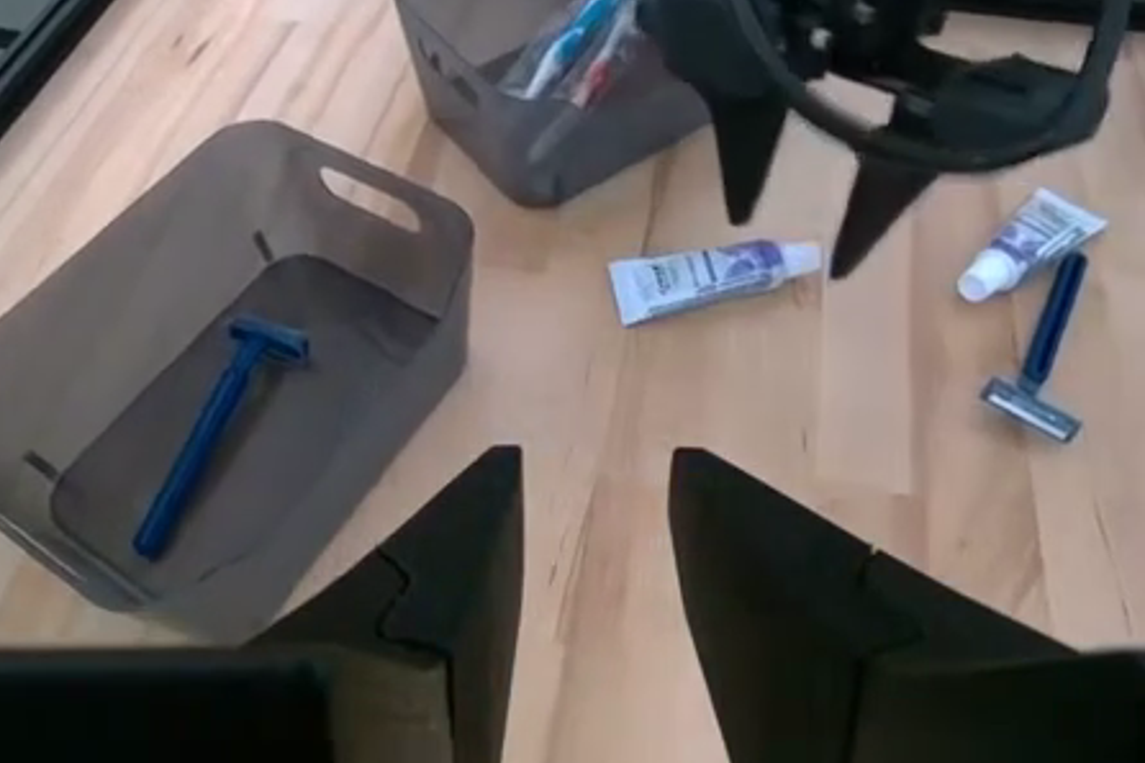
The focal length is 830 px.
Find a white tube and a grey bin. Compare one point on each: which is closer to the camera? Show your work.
White tube: at (663, 286), depth ≈ 40.7 cm
Grey bin: at (47, 425), depth ≈ 35.1 cm
Depths: 35.1 < 40.7
Answer: grey bin
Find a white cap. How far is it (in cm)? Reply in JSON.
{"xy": [989, 278], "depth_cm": 39.6}
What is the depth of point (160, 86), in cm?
51.5
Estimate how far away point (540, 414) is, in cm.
38.1
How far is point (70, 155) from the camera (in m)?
0.48
